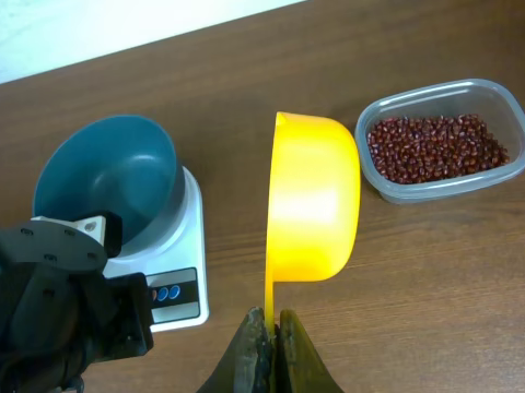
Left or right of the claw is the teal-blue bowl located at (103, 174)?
left
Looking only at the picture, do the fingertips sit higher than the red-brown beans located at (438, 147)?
no
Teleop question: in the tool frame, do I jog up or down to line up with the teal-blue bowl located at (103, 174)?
down
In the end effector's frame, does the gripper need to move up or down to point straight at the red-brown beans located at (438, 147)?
down
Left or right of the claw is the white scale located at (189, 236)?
left
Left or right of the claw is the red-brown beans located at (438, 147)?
right
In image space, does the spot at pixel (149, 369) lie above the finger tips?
no
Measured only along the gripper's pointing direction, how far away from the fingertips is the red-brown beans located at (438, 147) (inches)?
around 11.8 in
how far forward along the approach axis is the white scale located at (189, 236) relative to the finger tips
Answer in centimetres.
around 28.9 cm
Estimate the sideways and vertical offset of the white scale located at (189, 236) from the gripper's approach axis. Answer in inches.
left: 4.1 in, down: 5.8 in
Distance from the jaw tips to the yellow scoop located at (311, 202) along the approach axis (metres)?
around 0.019 m
